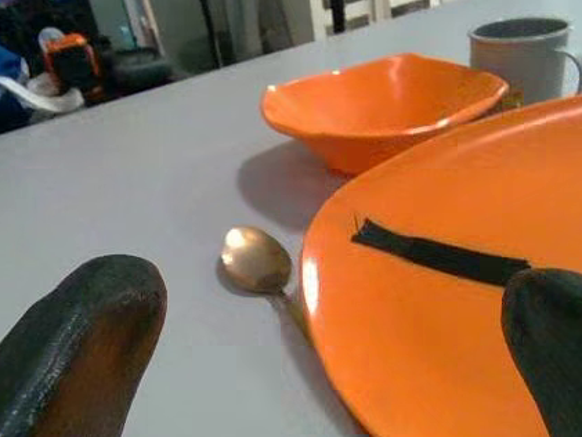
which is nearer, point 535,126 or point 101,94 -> point 535,126
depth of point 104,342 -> 76 mm
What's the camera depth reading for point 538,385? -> 91 mm
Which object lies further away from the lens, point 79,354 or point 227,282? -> point 227,282
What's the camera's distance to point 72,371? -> 67 mm
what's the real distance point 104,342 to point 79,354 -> 8 mm
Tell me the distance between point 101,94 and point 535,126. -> 682 mm
